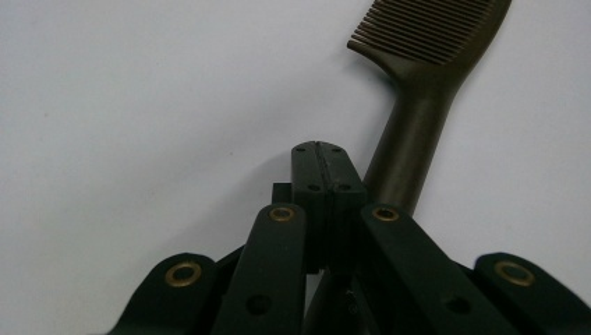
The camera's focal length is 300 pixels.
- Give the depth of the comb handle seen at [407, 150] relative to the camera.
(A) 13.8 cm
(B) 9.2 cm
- B
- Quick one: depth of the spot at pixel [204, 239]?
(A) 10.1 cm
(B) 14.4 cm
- A
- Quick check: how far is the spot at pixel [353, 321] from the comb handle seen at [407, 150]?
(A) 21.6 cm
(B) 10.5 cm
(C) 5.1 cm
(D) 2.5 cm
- C
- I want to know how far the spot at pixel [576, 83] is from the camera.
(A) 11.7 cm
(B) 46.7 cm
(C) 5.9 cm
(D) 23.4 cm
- A
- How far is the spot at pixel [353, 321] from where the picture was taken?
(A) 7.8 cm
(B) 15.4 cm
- A
